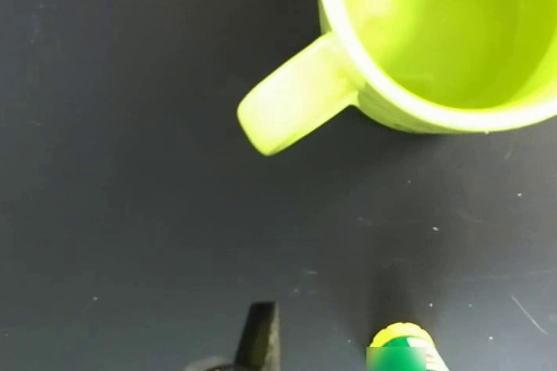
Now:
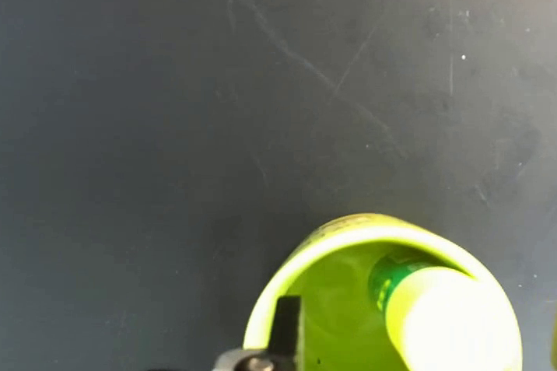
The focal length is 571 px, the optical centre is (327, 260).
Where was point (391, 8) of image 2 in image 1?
out of view
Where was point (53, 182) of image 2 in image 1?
out of view
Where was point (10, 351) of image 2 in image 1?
out of view
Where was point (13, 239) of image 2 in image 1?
out of view
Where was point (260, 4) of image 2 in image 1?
out of view
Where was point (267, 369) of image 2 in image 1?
on the gripper
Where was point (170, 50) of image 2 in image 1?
out of view
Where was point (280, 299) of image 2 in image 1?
on the gripper
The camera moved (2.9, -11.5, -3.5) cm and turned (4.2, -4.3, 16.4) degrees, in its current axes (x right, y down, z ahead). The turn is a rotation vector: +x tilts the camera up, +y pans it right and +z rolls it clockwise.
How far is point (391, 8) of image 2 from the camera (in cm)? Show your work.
Same point in image 1: out of view, so can't triangulate
Depth: about 25.5 cm
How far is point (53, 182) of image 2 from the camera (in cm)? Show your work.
Same point in image 1: out of view, so can't triangulate
Depth: about 27.1 cm
